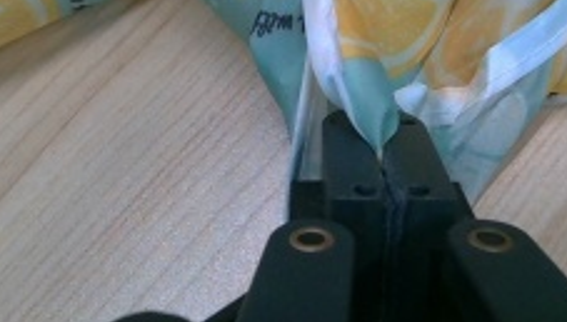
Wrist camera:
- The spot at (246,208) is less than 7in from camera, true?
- yes
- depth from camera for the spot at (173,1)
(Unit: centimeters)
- approx. 13.4cm
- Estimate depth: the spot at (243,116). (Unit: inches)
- approx. 4.8in
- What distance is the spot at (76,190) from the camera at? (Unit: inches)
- approx. 4.9in
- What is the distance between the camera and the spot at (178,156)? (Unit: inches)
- approx. 4.8in
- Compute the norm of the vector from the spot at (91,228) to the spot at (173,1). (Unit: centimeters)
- approx. 5.8cm
